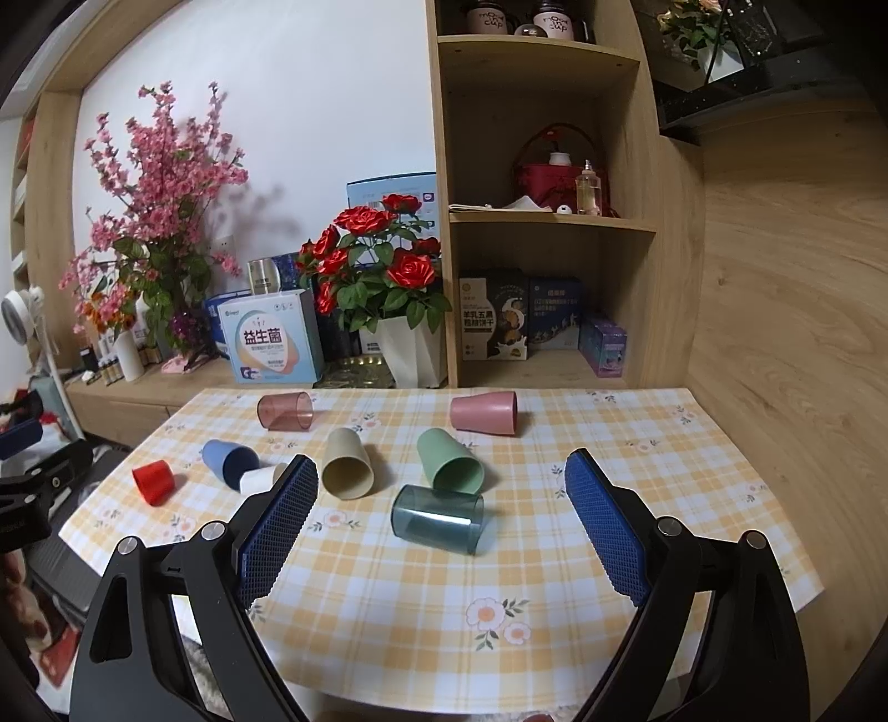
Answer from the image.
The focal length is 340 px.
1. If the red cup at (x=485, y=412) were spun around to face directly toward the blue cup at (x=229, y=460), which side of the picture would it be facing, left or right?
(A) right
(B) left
B
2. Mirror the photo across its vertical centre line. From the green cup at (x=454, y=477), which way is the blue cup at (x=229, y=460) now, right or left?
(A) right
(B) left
A
